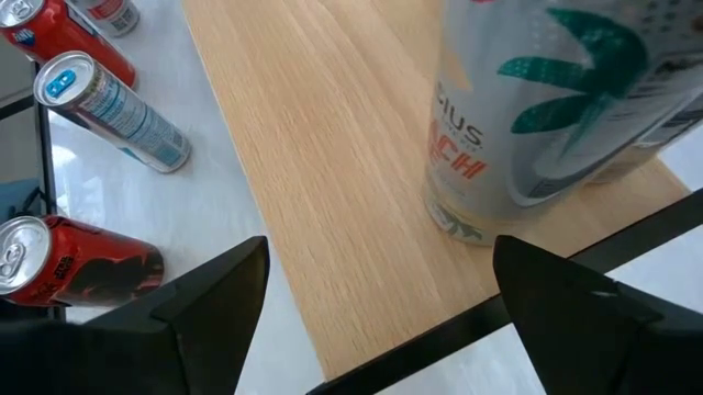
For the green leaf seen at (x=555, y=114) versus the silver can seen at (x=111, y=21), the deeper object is the silver can.
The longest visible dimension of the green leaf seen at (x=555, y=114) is 0.016 m.
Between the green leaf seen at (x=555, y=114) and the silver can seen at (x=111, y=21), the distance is 0.557 m.
